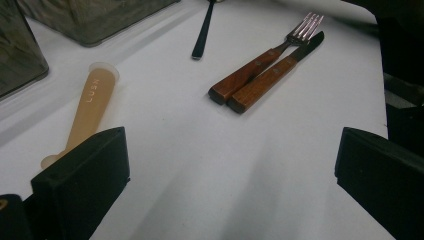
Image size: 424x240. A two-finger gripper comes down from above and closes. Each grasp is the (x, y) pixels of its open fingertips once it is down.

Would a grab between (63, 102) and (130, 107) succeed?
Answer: Yes

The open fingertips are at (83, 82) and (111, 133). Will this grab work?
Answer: No

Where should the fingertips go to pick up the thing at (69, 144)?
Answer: [[64, 110], [125, 111]]

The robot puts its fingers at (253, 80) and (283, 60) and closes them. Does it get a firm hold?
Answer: No

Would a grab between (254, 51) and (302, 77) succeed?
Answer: Yes

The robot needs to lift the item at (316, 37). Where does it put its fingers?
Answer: [[257, 53], [299, 73]]

